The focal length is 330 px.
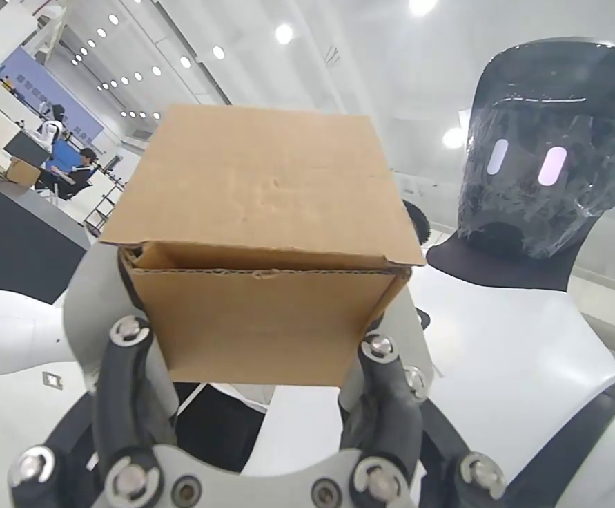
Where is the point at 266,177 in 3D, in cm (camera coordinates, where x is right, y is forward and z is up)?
(-1.3, 10.5, 2.4)

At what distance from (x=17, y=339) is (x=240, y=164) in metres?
0.464

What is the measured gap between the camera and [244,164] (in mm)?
108

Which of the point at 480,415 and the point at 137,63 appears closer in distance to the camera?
the point at 480,415

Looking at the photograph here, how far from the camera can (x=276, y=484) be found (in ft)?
0.196

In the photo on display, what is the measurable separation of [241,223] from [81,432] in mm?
67

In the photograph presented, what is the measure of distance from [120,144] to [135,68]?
1764 millimetres

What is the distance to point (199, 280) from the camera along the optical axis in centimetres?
8.7

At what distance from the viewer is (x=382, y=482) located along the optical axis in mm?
62

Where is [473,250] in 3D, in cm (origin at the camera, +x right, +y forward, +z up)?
(18.4, 39.5, 0.4)

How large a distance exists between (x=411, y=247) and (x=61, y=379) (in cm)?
233.6

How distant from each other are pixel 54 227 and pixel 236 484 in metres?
1.177

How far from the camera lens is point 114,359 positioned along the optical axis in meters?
0.074

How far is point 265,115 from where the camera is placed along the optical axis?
13.0cm

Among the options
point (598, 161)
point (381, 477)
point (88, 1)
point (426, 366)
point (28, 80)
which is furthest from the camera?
point (88, 1)

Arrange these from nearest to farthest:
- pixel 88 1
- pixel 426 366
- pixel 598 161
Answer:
pixel 426 366 → pixel 598 161 → pixel 88 1

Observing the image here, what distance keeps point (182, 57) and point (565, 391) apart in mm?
8276

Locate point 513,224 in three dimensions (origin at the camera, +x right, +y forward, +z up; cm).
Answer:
(20.7, 36.0, 3.0)

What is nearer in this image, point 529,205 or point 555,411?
point 555,411

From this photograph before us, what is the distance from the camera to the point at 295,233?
0.091 metres

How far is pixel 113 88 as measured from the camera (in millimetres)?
6858

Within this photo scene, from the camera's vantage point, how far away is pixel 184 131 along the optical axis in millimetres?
116
